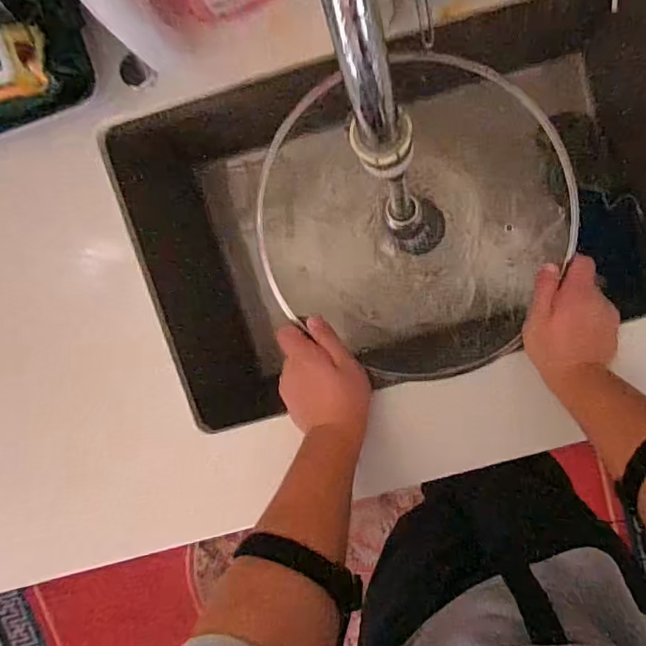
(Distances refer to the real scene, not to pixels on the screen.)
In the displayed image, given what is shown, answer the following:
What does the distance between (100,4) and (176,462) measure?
1.332 metres

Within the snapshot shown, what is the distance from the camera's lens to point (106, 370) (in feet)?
4.833

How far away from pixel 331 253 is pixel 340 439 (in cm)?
19.5

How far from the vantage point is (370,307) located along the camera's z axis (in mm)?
576

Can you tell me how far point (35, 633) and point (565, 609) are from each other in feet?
5.448

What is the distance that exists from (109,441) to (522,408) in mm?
1149

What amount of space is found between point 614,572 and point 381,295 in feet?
1.212

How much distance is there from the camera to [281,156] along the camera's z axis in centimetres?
53.5

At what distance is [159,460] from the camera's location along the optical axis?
1.582 m

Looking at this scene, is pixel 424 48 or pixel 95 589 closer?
pixel 424 48

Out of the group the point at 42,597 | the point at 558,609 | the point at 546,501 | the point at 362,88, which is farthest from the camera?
the point at 42,597

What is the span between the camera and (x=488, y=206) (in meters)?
0.543

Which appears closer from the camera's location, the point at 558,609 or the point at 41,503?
the point at 558,609

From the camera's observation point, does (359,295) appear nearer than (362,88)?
No

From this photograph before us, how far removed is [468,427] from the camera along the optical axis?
29.80 inches

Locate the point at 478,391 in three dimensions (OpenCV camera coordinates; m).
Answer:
(0.240, 0.102, 0.749)

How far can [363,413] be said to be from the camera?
1.748 ft

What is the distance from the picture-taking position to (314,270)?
57.0 cm

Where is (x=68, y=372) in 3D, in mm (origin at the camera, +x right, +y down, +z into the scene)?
(-601, 121, 1418)

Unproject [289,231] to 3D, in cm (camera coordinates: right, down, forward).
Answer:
(-2.6, -9.6, 55.9)

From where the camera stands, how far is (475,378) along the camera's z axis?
0.749 metres

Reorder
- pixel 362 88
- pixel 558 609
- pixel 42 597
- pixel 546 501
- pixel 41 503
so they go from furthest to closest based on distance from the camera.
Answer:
pixel 42 597 → pixel 41 503 → pixel 546 501 → pixel 558 609 → pixel 362 88
